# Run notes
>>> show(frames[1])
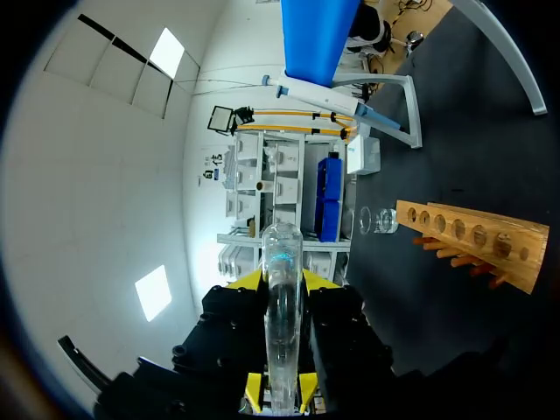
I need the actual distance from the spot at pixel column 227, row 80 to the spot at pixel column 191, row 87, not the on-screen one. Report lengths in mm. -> roughly 585 mm
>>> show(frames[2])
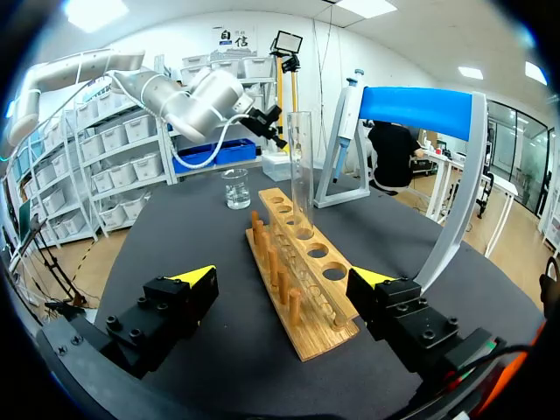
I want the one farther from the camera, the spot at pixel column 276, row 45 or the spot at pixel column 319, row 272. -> the spot at pixel column 276, row 45
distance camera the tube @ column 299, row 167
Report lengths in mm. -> roughly 152 mm
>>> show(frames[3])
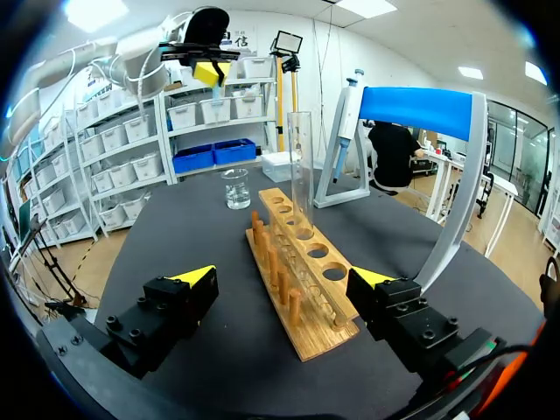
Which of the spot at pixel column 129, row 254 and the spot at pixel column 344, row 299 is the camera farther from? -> the spot at pixel column 129, row 254
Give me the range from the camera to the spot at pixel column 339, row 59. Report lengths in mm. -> roughly 2116 mm
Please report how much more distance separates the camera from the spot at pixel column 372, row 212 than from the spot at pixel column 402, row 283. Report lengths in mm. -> roughly 320 mm
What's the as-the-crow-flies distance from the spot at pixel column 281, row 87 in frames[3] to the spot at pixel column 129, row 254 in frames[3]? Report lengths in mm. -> roughly 1791 mm
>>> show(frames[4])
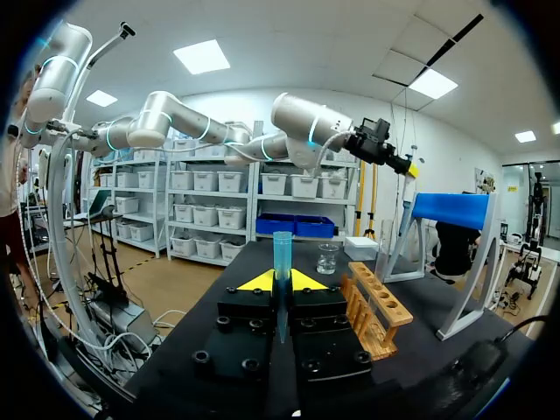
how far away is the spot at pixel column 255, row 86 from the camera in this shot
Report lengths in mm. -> roughly 2409 mm
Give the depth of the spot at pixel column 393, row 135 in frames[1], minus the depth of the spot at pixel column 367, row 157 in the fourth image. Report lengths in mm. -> -99 mm
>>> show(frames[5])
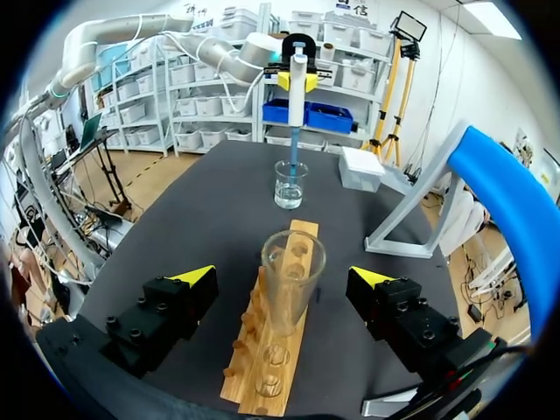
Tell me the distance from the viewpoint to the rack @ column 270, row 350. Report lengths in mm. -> roughly 118 mm
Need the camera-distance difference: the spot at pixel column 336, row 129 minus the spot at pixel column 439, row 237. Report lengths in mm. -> roughly 1291 mm
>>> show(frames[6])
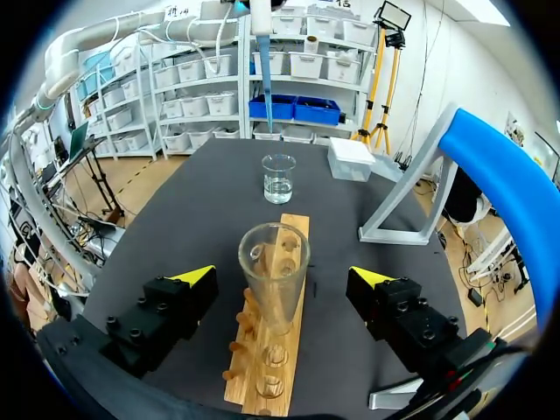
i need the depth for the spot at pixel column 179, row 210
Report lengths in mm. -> roughly 347 mm
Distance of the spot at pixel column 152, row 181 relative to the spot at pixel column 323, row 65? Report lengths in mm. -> roughly 2138 mm
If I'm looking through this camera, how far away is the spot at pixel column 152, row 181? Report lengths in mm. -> roughly 1702 mm
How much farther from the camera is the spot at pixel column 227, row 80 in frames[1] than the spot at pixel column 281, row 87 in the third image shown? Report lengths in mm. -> 709 mm
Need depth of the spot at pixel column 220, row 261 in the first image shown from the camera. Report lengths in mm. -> roughly 1950 mm
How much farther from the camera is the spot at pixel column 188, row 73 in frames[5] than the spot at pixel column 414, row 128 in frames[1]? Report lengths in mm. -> 1175 mm
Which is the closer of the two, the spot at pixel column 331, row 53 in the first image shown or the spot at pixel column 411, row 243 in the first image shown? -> the spot at pixel column 331, row 53 in the first image shown
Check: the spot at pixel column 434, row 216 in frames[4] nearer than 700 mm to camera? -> yes
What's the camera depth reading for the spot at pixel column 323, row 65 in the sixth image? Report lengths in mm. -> roughly 1298 mm
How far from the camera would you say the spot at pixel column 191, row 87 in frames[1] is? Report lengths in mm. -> roughly 2176 mm
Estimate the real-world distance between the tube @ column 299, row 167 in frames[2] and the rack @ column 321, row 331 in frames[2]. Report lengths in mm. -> roughly 165 mm
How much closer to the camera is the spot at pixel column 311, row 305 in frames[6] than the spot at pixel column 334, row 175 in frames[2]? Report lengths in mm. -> 117 mm
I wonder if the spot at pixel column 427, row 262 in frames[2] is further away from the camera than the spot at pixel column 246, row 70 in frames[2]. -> no
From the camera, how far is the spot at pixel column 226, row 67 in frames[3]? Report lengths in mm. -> roughly 187 mm
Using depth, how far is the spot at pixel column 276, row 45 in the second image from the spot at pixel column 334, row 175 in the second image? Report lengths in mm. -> roughly 1623 mm
